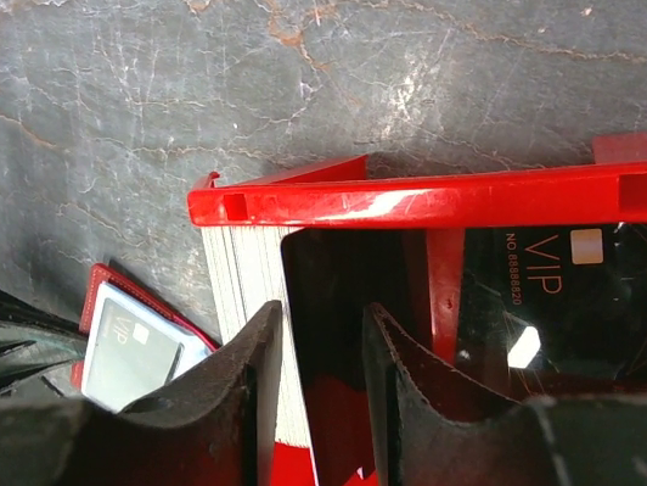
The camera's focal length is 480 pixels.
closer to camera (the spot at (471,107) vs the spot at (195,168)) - the spot at (471,107)
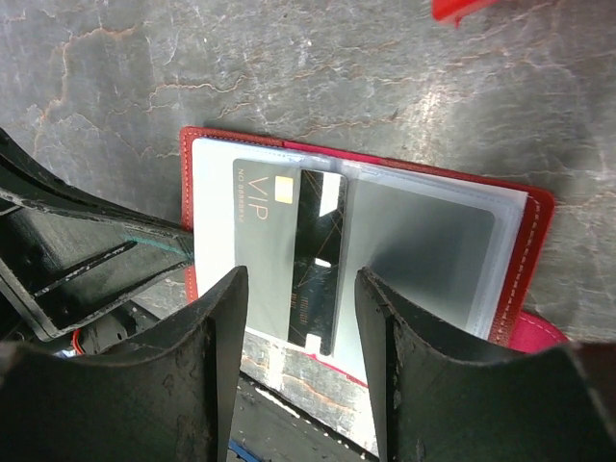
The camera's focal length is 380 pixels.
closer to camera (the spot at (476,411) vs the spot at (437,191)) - the spot at (476,411)
